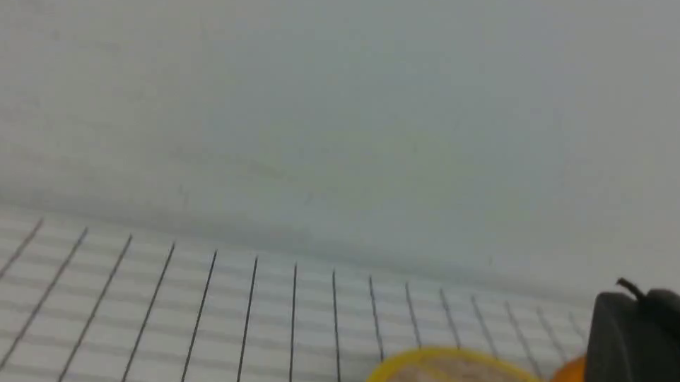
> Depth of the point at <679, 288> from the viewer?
84.2 cm
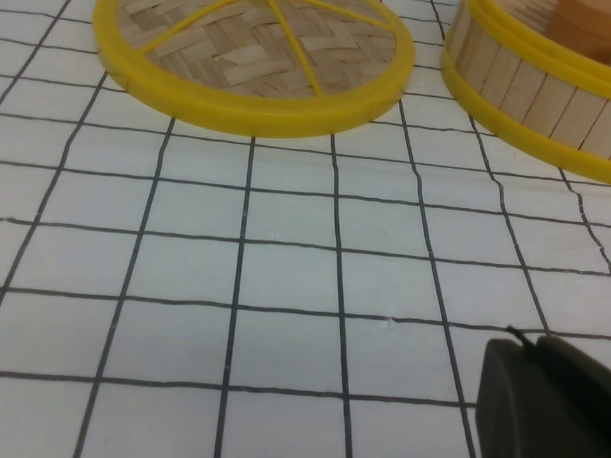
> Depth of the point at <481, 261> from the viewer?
29.2 cm
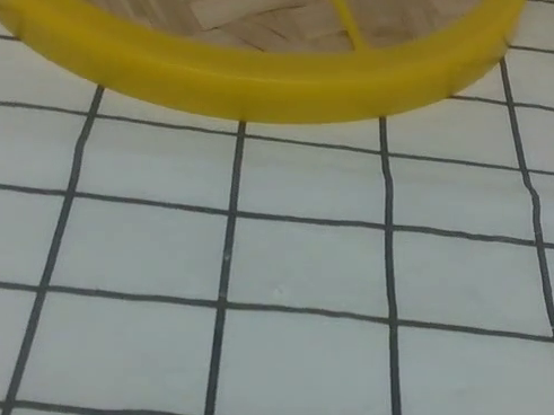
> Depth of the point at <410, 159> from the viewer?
33.9 cm
